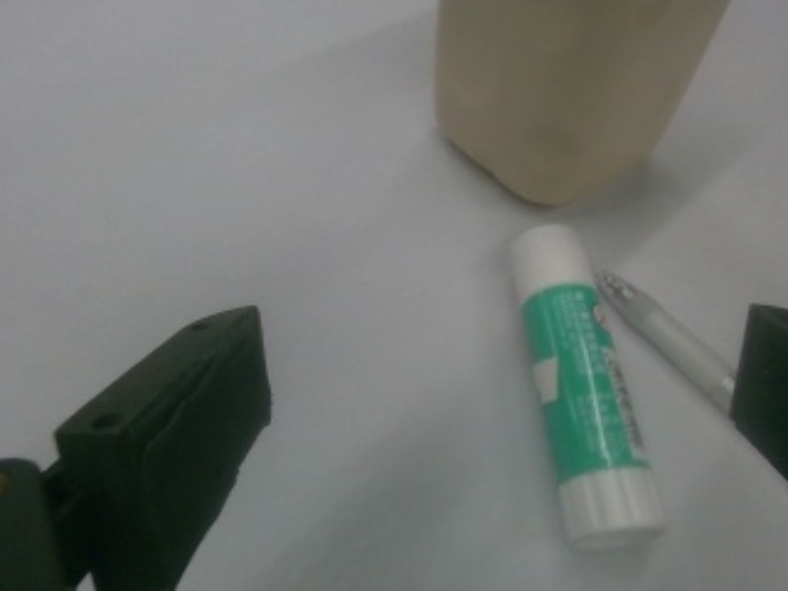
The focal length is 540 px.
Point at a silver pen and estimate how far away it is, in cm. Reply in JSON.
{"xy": [685, 350], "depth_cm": 17.4}
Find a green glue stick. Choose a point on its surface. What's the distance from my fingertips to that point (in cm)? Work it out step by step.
Where the fingertips would meet: at (494, 331), depth: about 11.4 cm
Green glue stick: at (607, 486), depth: about 13.0 cm
Forward = object depth - fingertip depth = 13.0 - 11.4 = 1.6 cm
Right of the fingertips: about 2.9 cm
Down from the fingertips: about 3.9 cm
Total distance = sqrt(forward^2 + right^2 + down^2) = sqrt(1.6^2 + 2.9^2 + 3.9^2) = 5.1 cm
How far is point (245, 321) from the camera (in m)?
0.081
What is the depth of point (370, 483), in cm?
15.0
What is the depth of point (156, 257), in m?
0.189
